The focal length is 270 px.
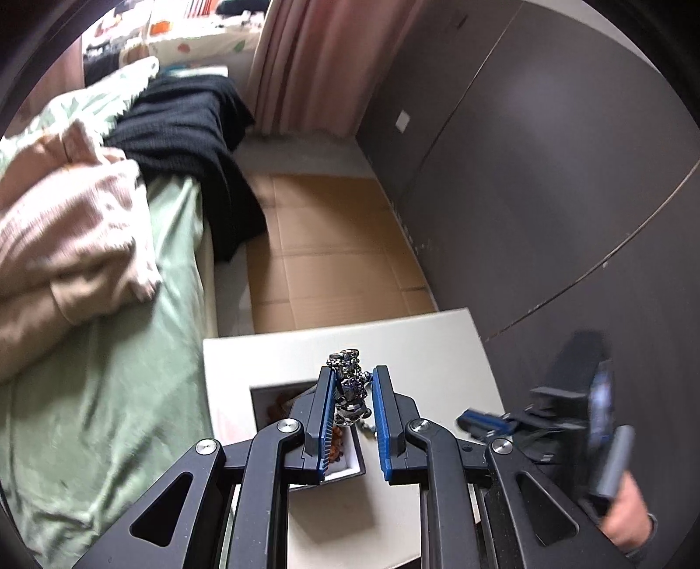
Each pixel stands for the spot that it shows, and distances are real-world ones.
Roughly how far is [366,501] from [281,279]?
2.481 feet

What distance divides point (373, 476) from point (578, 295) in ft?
2.113

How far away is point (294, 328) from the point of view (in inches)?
32.90

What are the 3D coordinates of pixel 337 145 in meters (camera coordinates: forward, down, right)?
(1.413, -0.947, -0.087)

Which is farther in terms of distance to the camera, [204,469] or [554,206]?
[554,206]

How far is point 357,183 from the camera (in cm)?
128.2

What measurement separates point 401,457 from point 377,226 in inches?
46.07

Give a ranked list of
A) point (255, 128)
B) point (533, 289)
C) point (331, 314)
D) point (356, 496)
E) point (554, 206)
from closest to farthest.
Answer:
1. point (356, 496)
2. point (554, 206)
3. point (533, 289)
4. point (331, 314)
5. point (255, 128)

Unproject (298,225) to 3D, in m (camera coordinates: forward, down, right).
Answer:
(1.034, -0.315, -0.214)

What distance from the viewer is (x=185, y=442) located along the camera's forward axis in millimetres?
247

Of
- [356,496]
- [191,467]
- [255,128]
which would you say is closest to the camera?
[191,467]

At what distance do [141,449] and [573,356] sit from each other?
903 mm

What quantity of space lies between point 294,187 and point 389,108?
67.1cm

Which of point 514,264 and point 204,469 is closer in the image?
point 204,469

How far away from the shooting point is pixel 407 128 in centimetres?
104.8

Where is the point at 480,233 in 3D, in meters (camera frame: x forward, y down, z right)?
(0.808, -0.236, 0.428)

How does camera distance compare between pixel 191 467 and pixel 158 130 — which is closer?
pixel 191 467

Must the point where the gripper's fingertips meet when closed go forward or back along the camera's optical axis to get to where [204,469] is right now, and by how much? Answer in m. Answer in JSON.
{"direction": "back", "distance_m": 0.077}

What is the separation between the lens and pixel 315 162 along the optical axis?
1272 mm

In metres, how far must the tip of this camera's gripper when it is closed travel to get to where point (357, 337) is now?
0.256

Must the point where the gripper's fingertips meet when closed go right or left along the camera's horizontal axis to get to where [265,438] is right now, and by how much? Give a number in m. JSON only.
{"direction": "left", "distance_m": 0.026}

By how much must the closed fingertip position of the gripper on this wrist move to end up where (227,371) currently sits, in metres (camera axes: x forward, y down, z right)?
(0.176, 0.049, -0.156)

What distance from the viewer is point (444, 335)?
0.433 meters

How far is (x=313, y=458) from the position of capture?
6.8 cm

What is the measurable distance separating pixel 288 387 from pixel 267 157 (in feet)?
4.282

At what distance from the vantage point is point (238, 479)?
62 mm

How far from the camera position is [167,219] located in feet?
1.212
